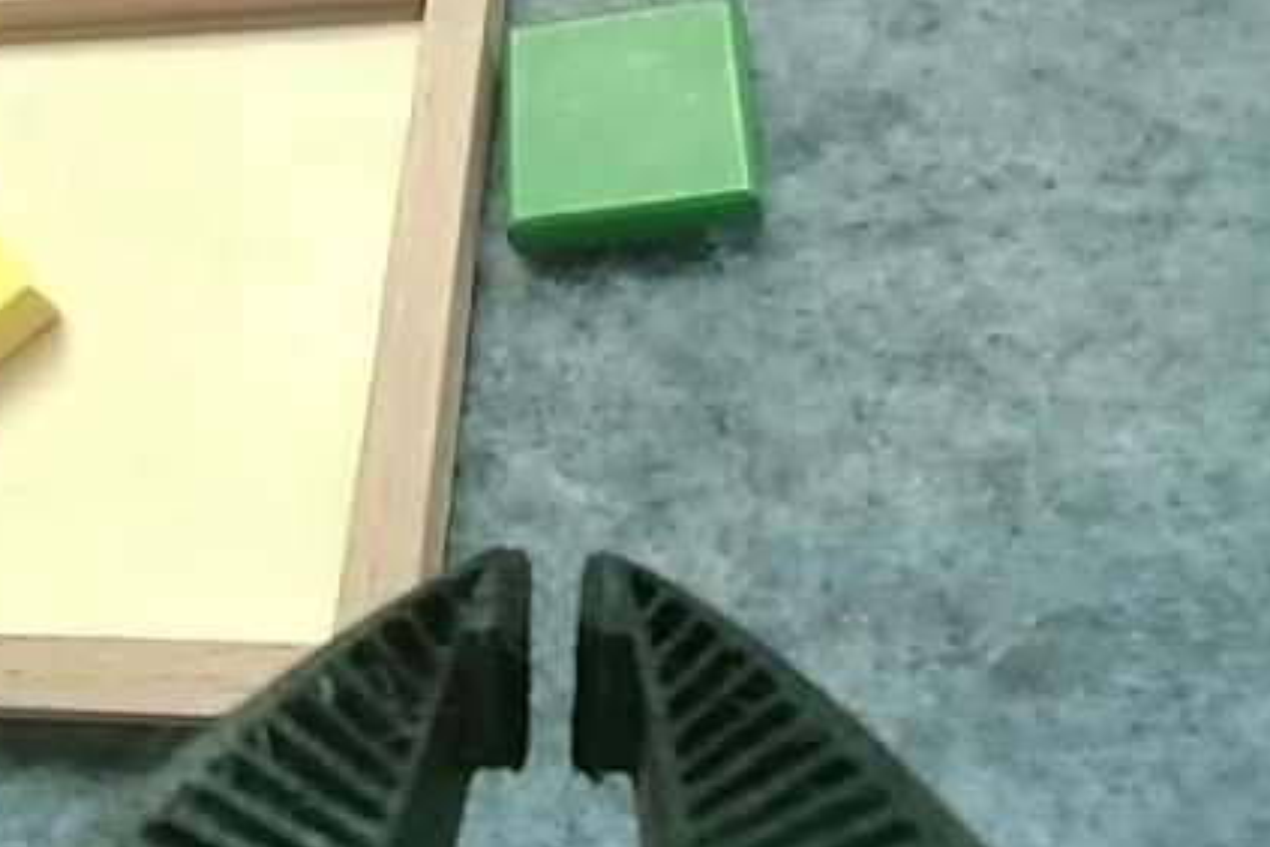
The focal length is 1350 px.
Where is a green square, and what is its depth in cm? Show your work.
Pixel: (628, 106)
Opposite edges: (507, 145), (751, 109)
Size in the image = √((751 − 507)² + (145 − 109)²) = 247 px
Physical size ≈ 3.4 cm
Depth = focal length × physical size / size in the image = 1350 × 3.4 / 247 = 18.6 cm
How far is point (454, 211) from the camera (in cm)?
18.6
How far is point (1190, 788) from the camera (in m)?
0.15
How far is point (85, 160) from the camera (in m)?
0.21
